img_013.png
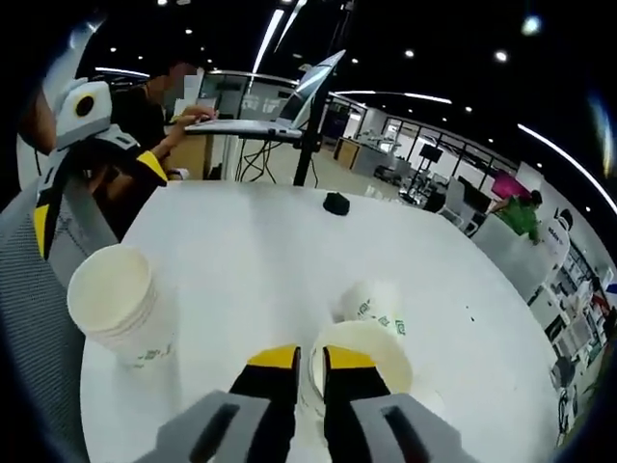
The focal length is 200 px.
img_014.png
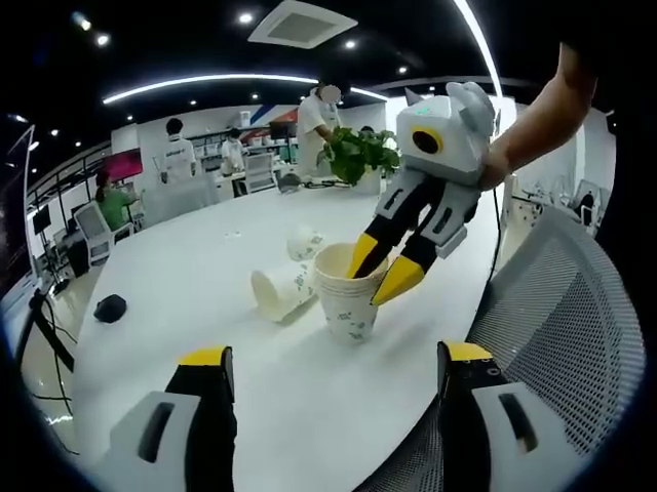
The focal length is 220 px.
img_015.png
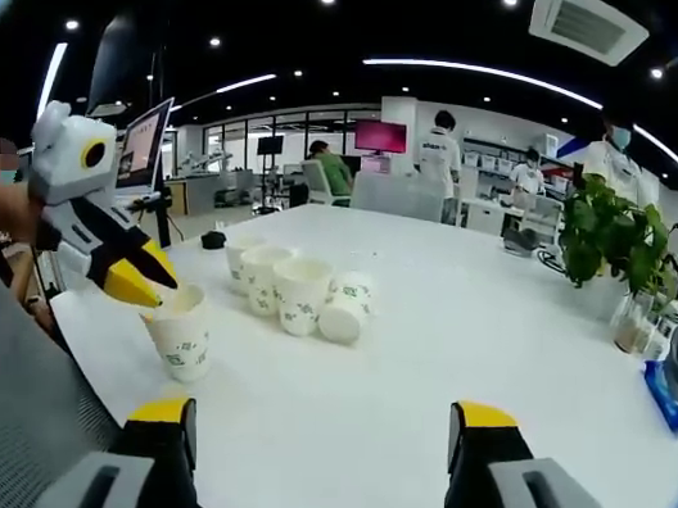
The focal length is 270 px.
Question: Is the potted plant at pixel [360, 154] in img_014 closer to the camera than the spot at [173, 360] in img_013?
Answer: No

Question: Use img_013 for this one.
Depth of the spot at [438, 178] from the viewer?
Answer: 3.92 metres

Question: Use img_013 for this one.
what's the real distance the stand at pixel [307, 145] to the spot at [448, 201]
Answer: 1.78 metres

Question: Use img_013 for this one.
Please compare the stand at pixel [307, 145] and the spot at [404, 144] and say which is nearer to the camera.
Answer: The stand at pixel [307, 145]

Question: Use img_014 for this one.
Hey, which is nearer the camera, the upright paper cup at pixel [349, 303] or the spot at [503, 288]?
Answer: The upright paper cup at pixel [349, 303]

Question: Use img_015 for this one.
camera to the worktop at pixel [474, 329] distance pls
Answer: 0.37 metres

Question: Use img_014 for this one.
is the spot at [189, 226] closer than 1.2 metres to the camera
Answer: Yes

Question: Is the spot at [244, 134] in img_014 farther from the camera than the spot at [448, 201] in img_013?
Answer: Yes

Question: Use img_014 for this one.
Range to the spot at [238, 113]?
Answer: 4.21 metres

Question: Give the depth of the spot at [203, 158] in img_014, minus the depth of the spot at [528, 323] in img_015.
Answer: 3.48 metres

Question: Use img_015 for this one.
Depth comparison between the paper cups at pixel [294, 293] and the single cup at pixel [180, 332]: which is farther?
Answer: The paper cups

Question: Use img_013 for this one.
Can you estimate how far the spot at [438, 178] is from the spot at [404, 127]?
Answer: 1.94 metres

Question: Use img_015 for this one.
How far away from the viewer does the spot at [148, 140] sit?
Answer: 0.53 metres

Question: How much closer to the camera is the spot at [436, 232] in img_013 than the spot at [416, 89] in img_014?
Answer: 3.75 metres

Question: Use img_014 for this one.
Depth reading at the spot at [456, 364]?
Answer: 0.07 metres

